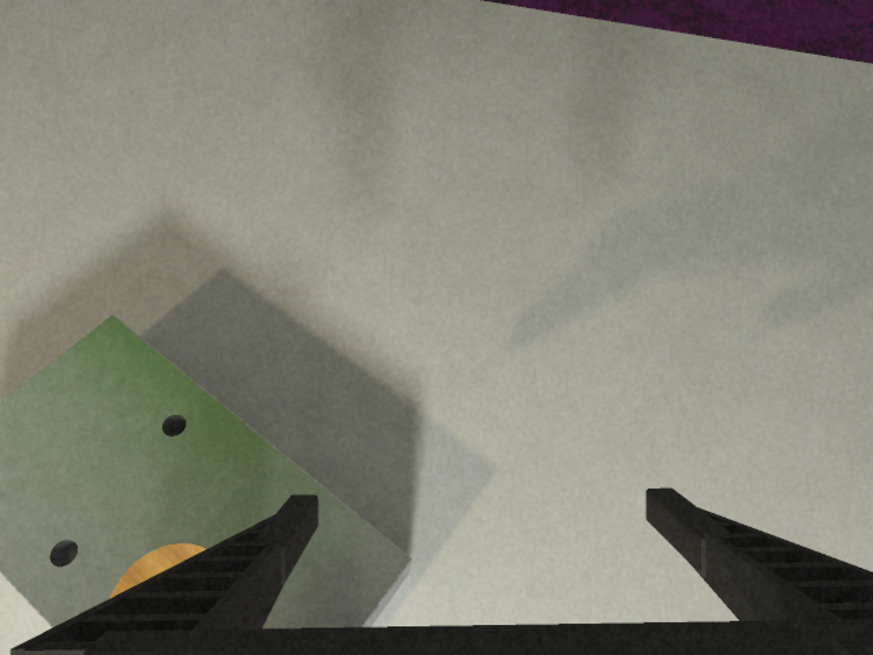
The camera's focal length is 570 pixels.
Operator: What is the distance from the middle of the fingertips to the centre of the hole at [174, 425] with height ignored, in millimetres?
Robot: 114 millimetres
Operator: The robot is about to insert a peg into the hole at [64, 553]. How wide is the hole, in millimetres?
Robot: 9 millimetres
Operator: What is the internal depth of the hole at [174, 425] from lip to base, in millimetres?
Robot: 14 millimetres
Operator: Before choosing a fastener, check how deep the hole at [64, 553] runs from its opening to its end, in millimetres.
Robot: 9 millimetres
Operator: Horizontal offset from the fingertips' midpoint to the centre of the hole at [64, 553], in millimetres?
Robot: 132 millimetres
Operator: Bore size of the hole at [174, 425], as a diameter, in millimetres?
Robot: 9 millimetres
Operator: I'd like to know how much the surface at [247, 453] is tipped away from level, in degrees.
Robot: 0°
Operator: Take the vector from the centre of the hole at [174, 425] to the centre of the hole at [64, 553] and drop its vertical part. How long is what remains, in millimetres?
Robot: 52 millimetres
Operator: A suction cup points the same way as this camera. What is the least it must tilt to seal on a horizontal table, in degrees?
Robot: 31°
